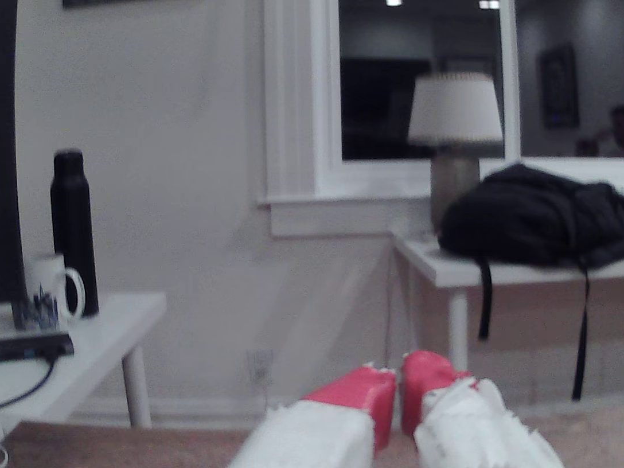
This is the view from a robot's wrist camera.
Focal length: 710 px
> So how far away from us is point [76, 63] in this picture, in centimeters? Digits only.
201.9
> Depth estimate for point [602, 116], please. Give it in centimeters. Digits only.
215.0
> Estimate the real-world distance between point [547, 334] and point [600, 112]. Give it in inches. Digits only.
29.7
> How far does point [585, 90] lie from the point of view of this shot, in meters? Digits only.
2.136
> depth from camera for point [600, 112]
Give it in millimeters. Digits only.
2147
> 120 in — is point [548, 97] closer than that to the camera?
Yes.
